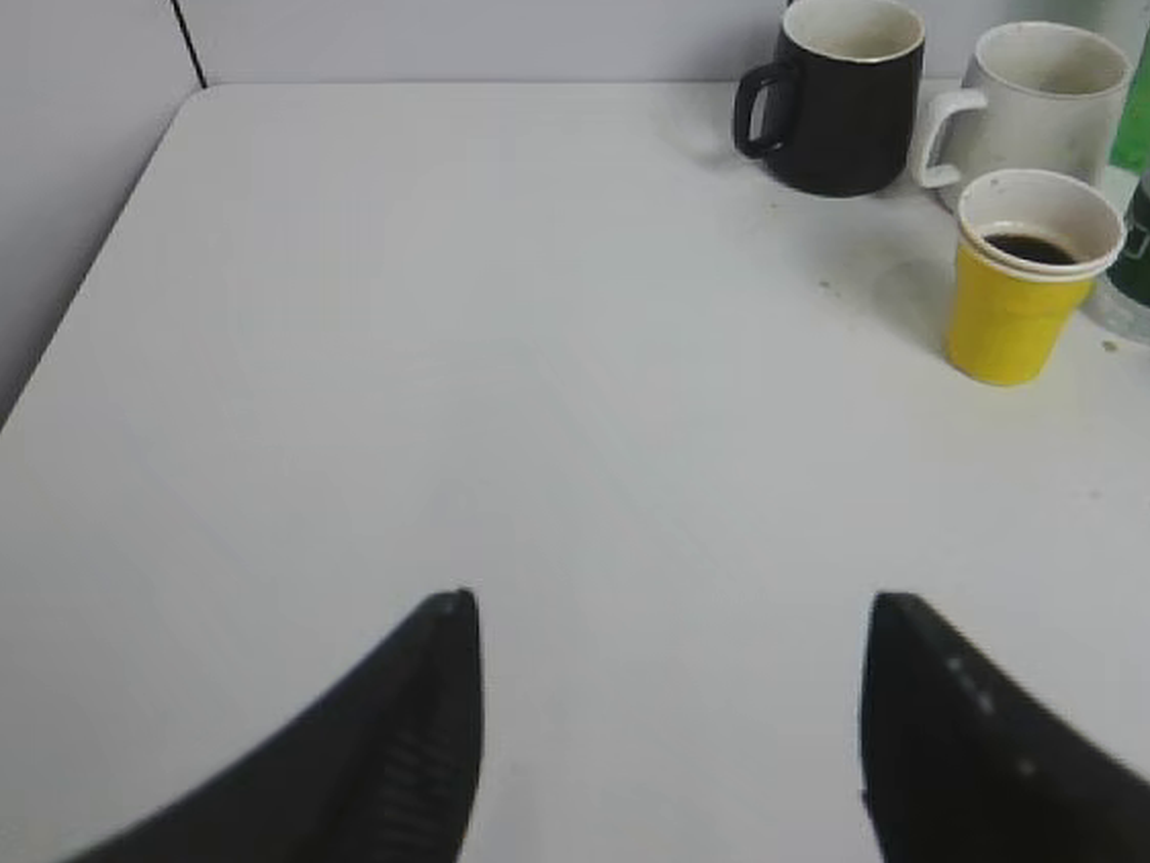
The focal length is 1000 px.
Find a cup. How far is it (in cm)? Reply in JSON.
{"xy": [1028, 275], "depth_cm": 44.0}
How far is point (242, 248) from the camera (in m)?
0.560
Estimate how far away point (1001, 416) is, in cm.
48.4
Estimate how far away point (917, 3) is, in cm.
66.4
